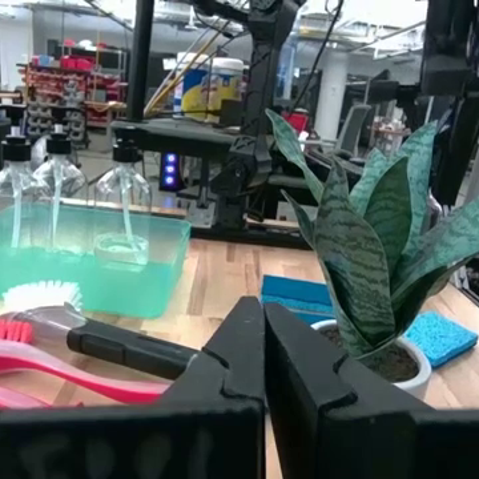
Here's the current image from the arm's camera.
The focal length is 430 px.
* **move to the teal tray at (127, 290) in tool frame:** Left 12 cm, down 15 cm, forward 33 cm
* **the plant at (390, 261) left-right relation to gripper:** Right
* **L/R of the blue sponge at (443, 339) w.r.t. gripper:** Right
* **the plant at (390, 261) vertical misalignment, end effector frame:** Down 6 cm
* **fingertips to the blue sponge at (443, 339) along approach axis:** 32 cm
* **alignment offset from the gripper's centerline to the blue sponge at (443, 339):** Right 23 cm, down 21 cm
